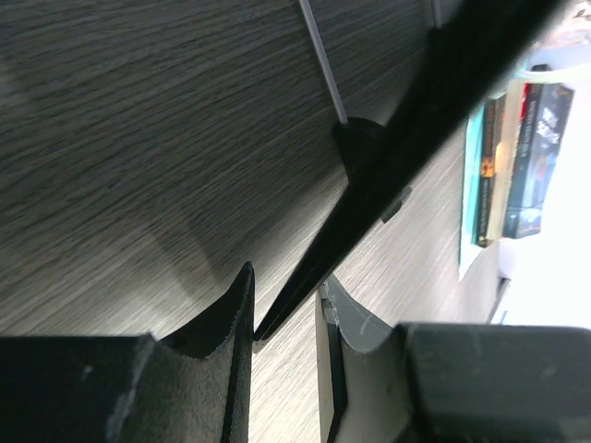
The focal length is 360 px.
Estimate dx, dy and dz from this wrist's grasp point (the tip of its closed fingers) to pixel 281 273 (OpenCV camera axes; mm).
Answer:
(-5, 10, 52)

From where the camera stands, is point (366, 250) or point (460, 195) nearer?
point (366, 250)

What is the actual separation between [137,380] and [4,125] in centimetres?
10.2

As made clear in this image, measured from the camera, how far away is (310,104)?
0.195m

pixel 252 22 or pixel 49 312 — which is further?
pixel 252 22

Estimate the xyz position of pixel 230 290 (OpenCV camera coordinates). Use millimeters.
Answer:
(-20, 20, 110)

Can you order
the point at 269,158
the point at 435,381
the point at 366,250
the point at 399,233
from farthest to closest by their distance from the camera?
the point at 399,233
the point at 366,250
the point at 269,158
the point at 435,381

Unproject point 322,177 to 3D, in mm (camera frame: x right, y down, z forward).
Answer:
(16, -27, 214)

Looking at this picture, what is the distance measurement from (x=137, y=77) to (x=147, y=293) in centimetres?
8.1

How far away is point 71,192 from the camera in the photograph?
117 millimetres

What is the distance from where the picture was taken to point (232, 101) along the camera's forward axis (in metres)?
0.157

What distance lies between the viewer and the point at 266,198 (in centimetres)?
18.4

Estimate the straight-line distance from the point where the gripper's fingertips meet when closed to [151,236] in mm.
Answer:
55

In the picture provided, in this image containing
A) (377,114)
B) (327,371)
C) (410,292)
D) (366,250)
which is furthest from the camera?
(410,292)

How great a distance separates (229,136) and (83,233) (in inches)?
2.79

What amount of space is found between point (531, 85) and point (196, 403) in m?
0.507

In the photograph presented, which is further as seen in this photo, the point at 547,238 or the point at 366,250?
the point at 547,238

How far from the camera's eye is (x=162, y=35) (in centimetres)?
13.0

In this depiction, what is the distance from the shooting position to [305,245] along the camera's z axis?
21.5cm

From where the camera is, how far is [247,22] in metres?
0.156

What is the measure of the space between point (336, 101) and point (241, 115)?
7.2 centimetres

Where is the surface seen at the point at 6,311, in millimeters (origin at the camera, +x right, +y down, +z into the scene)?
(-89, 27, 110)

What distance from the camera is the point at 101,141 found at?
12.1 cm

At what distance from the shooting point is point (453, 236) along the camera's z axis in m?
0.417

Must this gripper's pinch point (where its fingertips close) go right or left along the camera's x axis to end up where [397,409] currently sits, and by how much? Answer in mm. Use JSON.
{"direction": "right", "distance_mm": 16}

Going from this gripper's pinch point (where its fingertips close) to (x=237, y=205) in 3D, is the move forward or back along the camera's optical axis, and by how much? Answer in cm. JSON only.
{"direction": "forward", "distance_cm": 2.1}

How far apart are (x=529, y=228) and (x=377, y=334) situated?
0.498m
